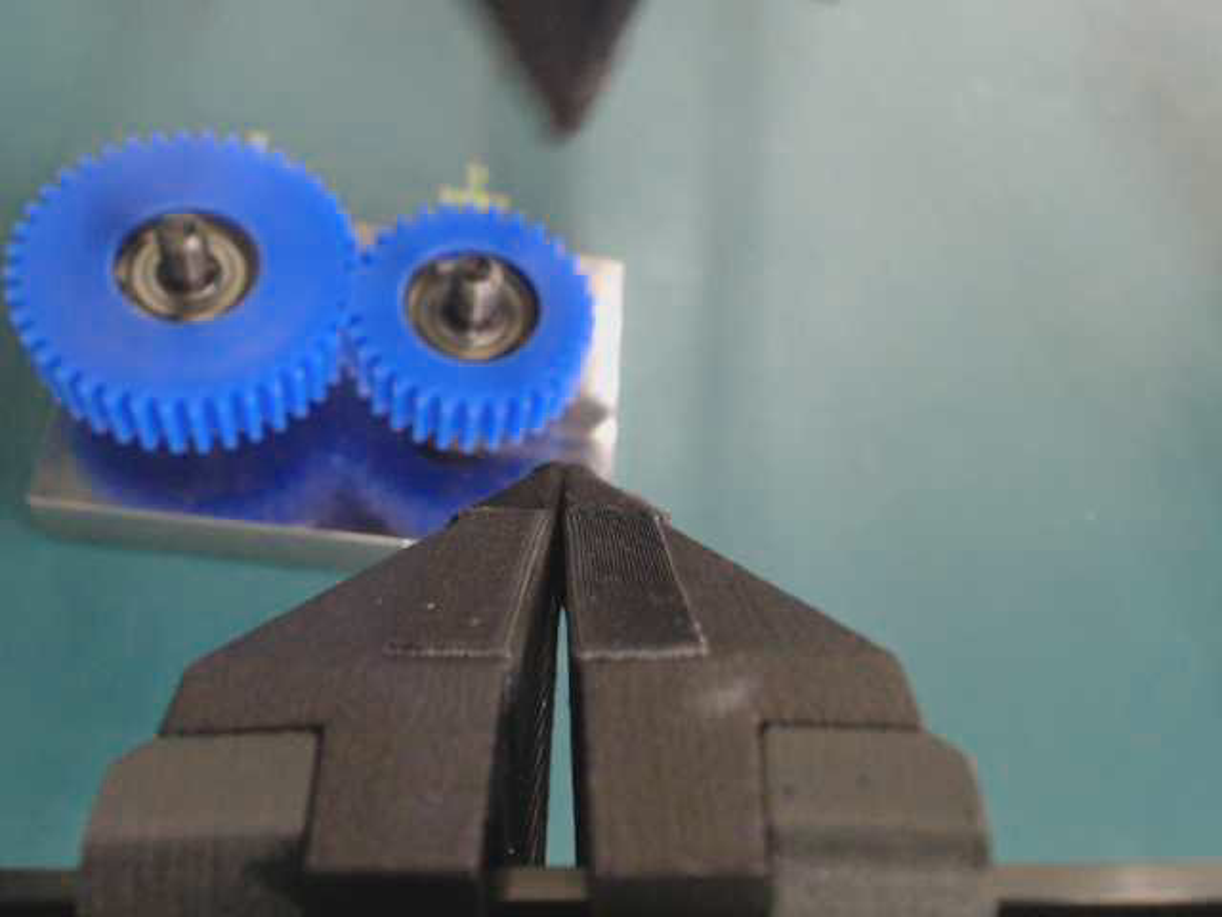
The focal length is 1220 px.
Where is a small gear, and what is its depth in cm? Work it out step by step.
Position in the image: (472, 325)
Edges: (349, 324), (591, 335)
Apparent size = sqrt((591 - 349)**2 + (335 - 324)**2) = 242 px
Real size ~ 5.9 cm
Distance from the camera = focal length * real size / apparent size = 1220 * 5.9 / 242 = 29.7 cm
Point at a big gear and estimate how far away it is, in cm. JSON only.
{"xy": [184, 287], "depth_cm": 28.9}
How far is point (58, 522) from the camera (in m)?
0.31
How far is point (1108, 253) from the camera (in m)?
0.43
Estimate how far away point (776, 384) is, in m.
0.38
